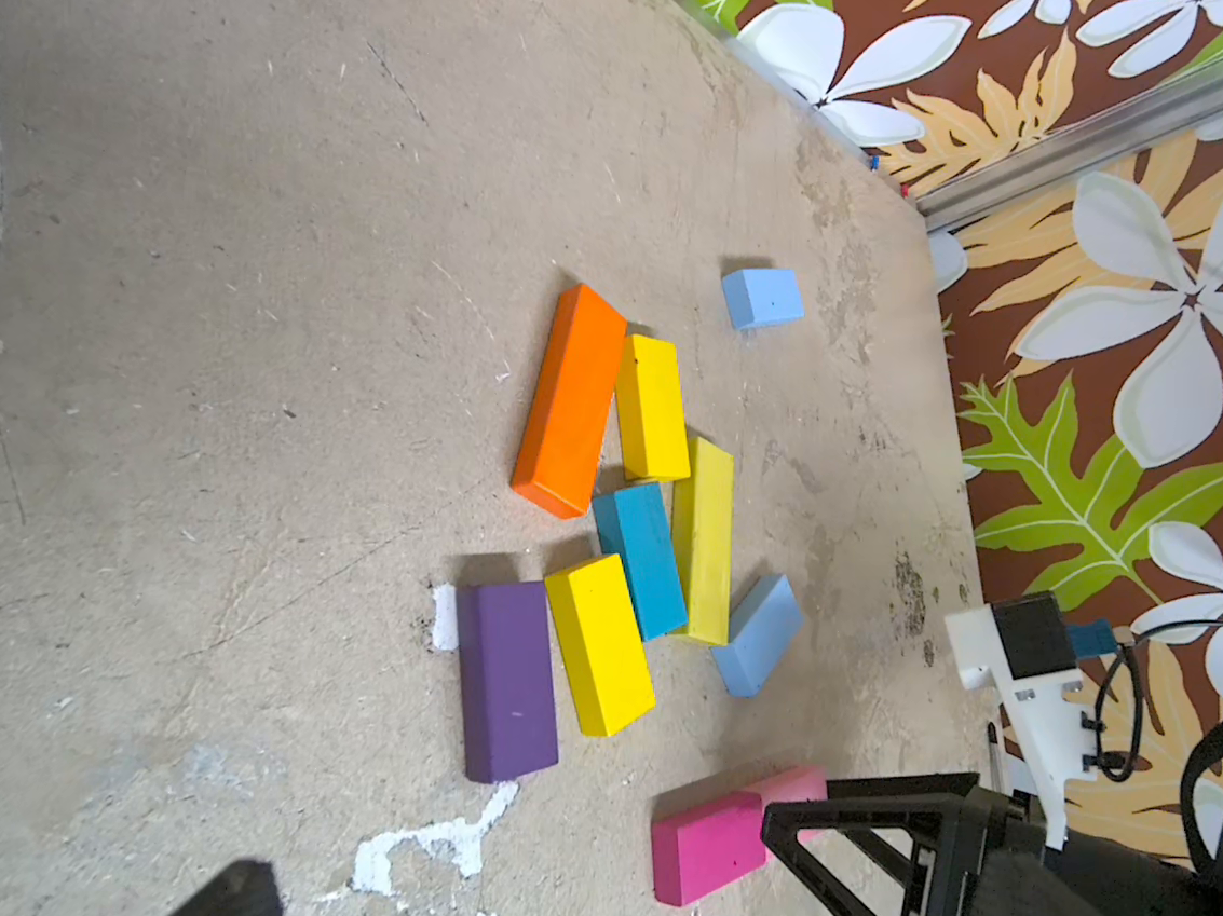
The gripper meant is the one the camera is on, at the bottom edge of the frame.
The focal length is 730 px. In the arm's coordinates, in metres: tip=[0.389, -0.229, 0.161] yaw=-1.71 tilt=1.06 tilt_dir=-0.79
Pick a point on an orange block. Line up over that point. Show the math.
Orange block: pixel (586, 343)
Going straight down, the gripper lands at: (230, 819)
Error right in the picture ~ 0.104 m
Error up in the picture ~ 0.164 m
Picture right, in the arm's axes = (cos(yaw), sin(yaw)) = (cos(-1.71), sin(-1.71)) = (-0.139, -0.990)
Picture up, in the arm's axes = (-sin(yaw), cos(yaw)) = (0.990, -0.139)
Move = error right * picture right + error up * picture up = 0.104 * (-0.139, -0.990) + 0.164 * (0.990, -0.139) = (0.148, -0.126) m
New position = tip + move = (0.389, -0.229) + (0.148, -0.126) = (0.537, -0.355) m
Distance to move = sqrt(0.148**2 + (-0.126)**2) = 0.194 m
Already lined up (within 0.02 m)? 0.194 >= 0.02, so no
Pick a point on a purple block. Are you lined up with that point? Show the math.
Purple block: pixel (507, 667)
Going straight down, the gripper lands at: (230, 819)
Error right in the picture ~ 0.075 m
Error up in the picture ~ 0.040 m
Picture right, in the arm's axes = (cos(yaw), sin(yaw)) = (cos(-1.71), sin(-1.71)) = (-0.139, -0.990)
Picture up, in the arm's axes = (-sin(yaw), cos(yaw)) = (0.990, -0.139)
Move = error right * picture right + error up * picture up = 0.075 * (-0.139, -0.990) + 0.040 * (0.990, -0.139) = (0.029, -0.080) m
New position = tip + move = (0.389, -0.229) + (0.029, -0.080) = (0.418, -0.309) m
Distance to move = sqrt(0.029**2 + (-0.080)**2) = 0.085 m
Lined up (within 0.02 m)? 0.085 >= 0.02, so no
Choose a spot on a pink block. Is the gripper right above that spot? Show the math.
Pink block: pixel (708, 842)
Going straight down, the gripper lands at: (230, 819)
Error right in the picture ~ 0.184 m
Error up in the picture ~ -0.021 m
Picture right, in the arm's axes = (cos(yaw), sin(yaw)) = (cos(-1.71), sin(-1.71)) = (-0.139, -0.990)
Picture up, in the arm's axes = (-sin(yaw), cos(yaw)) = (0.990, -0.139)
Move = error right * picture right + error up * picture up = 0.184 * (-0.139, -0.990) + (-0.021) * (0.990, -0.139) = (-0.046, -0.179) m
New position = tip + move = (0.389, -0.229) + (-0.046, -0.179) = (0.343, -0.408) m
Distance to move = sqrt((-0.046)**2 + (-0.179)**2) = 0.185 m
Lined up (within 0.02 m)? 0.185 >= 0.02, so no
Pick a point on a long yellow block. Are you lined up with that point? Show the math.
Long yellow block: pixel (651, 392)
Going straight down, the gripper lands at: (230, 819)
Error right in the picture ~ 0.145 m
Error up in the picture ~ 0.157 m
Picture right, in the arm's axes = (cos(yaw), sin(yaw)) = (cos(-1.71), sin(-1.71)) = (-0.139, -0.990)
Picture up, in the arm's axes = (-sin(yaw), cos(yaw)) = (0.990, -0.139)
Move = error right * picture right + error up * picture up = 0.145 * (-0.139, -0.990) + 0.157 * (0.990, -0.139) = (0.135, -0.165) m
New position = tip + move = (0.389, -0.229) + (0.135, -0.165) = (0.524, -0.394) m
Distance to move = sqrt(0.135**2 + (-0.165)**2) = 0.213 m
Lined up (within 0.02 m)? 0.213 >= 0.02, so no
